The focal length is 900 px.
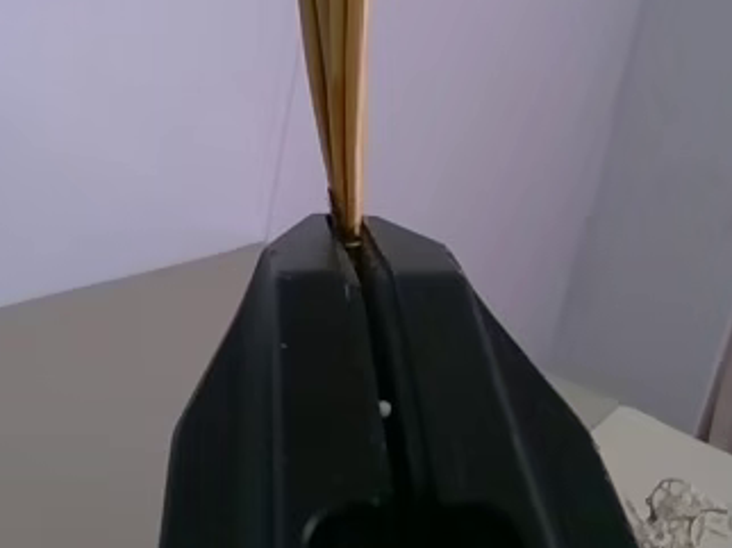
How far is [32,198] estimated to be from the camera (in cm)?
69.8

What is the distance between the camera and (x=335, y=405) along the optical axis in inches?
2.67

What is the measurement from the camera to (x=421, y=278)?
0.259ft

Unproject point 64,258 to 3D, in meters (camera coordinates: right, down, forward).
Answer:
(-0.259, -0.013, 0.750)

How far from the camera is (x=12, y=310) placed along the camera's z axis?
71.9cm

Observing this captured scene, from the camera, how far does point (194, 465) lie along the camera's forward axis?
2.58 inches

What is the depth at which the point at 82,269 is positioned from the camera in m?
0.772

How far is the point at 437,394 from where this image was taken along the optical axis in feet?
0.227

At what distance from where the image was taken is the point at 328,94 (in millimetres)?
87

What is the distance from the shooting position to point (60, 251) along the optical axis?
744 millimetres

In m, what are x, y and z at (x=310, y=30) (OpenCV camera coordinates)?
(-0.006, -0.025, 0.090)
